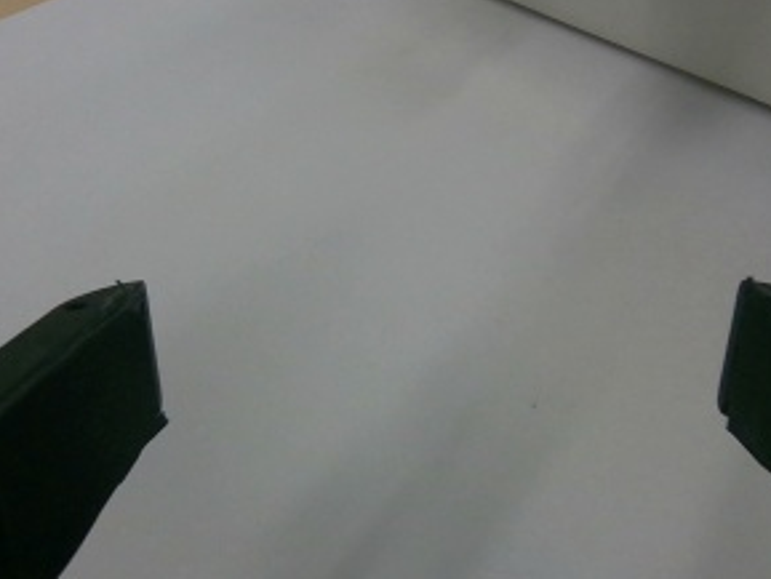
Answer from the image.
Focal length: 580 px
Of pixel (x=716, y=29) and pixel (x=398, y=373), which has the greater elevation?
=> pixel (x=716, y=29)
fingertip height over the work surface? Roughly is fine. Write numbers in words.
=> eight centimetres
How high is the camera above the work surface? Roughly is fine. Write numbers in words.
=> eighteen centimetres
